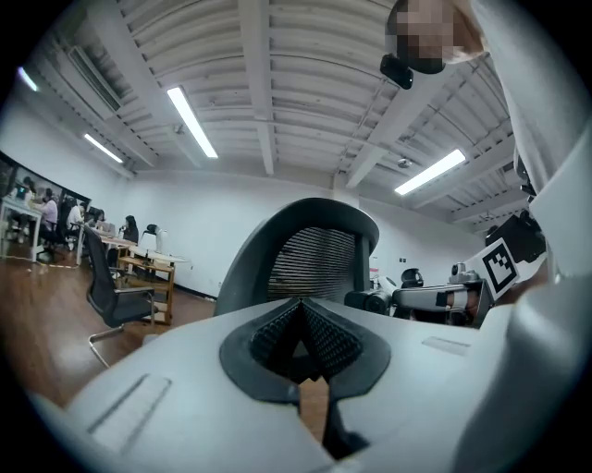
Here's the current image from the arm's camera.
> Which object, the backrest at pixel <311, 248> or the surface at <242, 197>, has more distance to the camera? Format: JSON
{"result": "surface at <242, 197>"}
> Please determine how far apart the backrest at pixel <311, 248> and the surface at <313, 137> are. (in m) Format: JSON
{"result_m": 2.43}
> distance from camera to the surface at <319, 165>? (in m) Format: JSON
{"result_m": 2.68}
